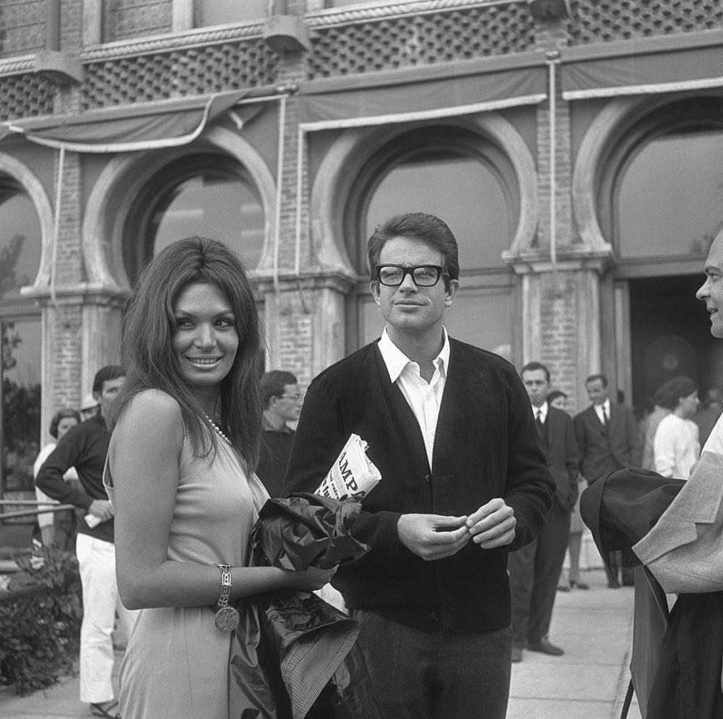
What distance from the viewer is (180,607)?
6.71 feet

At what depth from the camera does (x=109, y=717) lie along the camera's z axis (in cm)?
540

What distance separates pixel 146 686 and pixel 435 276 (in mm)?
1290

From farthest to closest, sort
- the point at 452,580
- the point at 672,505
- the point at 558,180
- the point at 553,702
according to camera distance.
the point at 558,180 → the point at 553,702 → the point at 452,580 → the point at 672,505

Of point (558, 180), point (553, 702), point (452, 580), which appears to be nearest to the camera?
point (452, 580)

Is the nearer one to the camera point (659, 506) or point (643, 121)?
point (659, 506)

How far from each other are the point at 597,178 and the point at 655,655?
908 cm

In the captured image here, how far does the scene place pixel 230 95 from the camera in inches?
445

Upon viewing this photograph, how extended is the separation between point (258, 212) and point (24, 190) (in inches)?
143

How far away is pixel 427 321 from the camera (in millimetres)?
2609

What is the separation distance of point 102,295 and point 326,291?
2979mm

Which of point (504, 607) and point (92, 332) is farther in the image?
point (92, 332)

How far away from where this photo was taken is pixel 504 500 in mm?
2591

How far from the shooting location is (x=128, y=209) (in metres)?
12.4

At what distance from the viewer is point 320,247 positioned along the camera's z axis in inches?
436

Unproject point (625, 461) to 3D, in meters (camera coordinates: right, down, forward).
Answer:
(2.56, 0.99, 9.06)

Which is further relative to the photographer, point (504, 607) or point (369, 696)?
point (504, 607)

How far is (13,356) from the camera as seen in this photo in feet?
42.3

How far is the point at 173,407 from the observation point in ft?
6.78

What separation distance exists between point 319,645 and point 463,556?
65 centimetres

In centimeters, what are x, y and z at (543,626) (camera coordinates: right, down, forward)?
(133, 196, 685)

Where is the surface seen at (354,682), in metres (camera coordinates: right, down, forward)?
(-0.01, 0.71, 2.06)

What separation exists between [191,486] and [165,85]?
10743 millimetres
